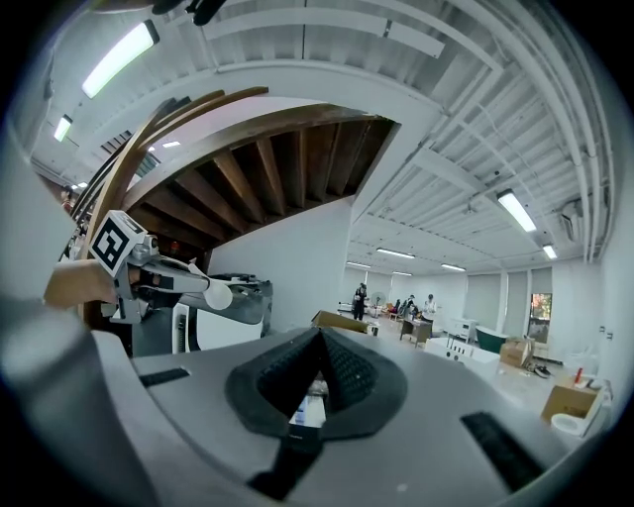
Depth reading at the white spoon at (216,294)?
Its depth is about 0.22 m.
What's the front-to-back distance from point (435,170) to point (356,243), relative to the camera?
My estimate is 3.21 m.
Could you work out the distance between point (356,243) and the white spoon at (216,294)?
Looks like 4.32 m.
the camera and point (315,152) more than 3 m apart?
no
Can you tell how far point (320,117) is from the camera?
Roughly 0.72 m.
